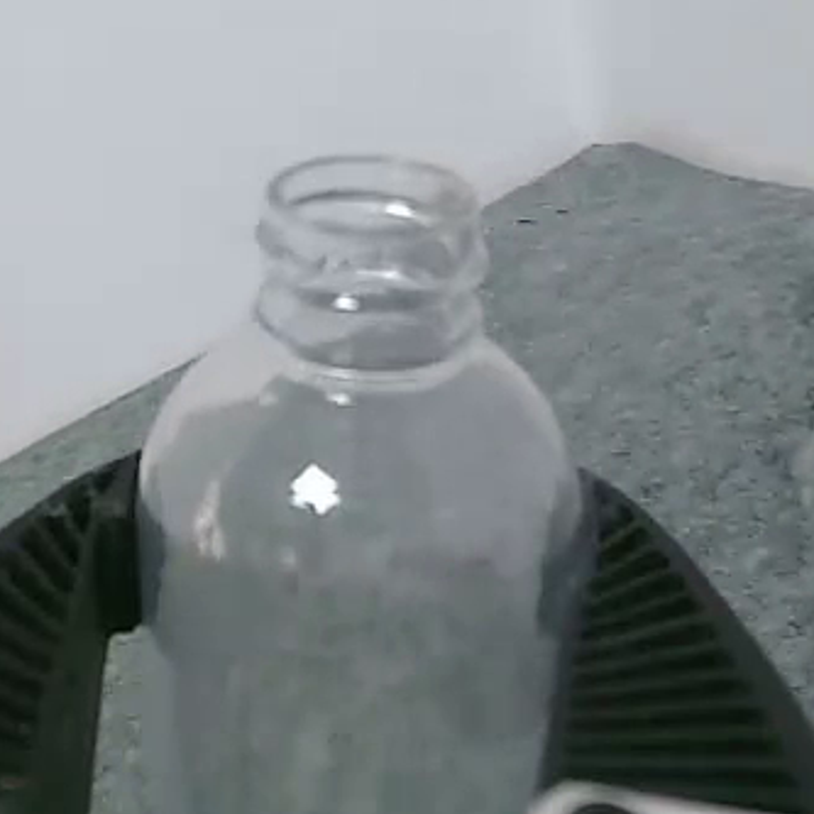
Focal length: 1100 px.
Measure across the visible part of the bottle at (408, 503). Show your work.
Real size ≈ 4.7 cm
Edge pixels: (140, 503), (585, 503)
Size in pixels = 585 - 140 = 445 px
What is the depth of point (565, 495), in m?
0.113
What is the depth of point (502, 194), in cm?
60.3
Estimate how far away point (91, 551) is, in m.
0.111
